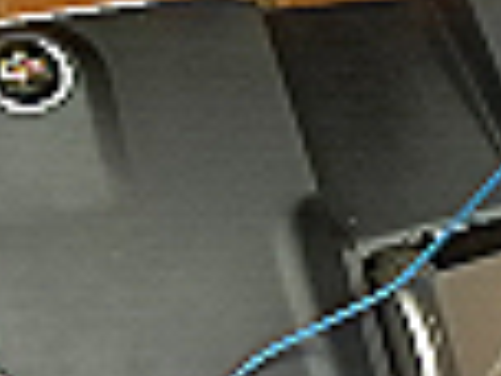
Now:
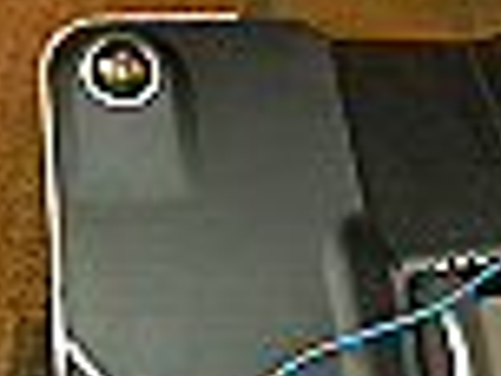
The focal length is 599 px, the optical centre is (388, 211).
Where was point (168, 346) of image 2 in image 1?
[107, 365]
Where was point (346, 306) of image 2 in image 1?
[302, 298]
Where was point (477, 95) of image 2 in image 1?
[441, 50]
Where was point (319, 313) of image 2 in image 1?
[274, 309]
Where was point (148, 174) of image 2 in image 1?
[69, 182]
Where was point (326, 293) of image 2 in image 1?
[280, 286]
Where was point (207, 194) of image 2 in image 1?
[137, 195]
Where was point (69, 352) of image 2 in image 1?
out of view
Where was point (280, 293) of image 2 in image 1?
[228, 293]
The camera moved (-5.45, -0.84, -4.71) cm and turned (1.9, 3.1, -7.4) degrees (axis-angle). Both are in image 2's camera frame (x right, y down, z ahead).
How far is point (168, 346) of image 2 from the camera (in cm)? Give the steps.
Match in image 1: (107, 365)
Lens distortion: small
Without the rotation = (107, 365) rotated by (-1.9, -3.1, 7.4) degrees = (44, 350)
Parallax in x = 44 - 168 = -124 px
Pixels from centre = 44 - 388 = -344 px
Depth = (focal length × move right - pixels from centre × move ahead) / parallax = (599 × (-5.45) - (-344) × (-4.71)) / (-124) = (-3264.55 - 1620.24) / (-124) = -4884.79 / (-124) = 39.4 cm
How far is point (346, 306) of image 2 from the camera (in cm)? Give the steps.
Match in image 1: (302, 298)
Lens distortion: small
Without the rotation = (302, 298) rotated by (-1.9, -3.1, 7.4) degrees = (256, 305)
Parallax in x = 256 - 346 = -90 px
Pixels from centre = 256 - 388 = -132 px
Depth = (focal length × move right - pixels from centre × move ahead) / parallax = (599 × (-5.45) - (-132) × (-4.71)) / (-90) = (-3264.55 - 621.72) / (-90) = -3886.27 / (-90) = 43.2 cm
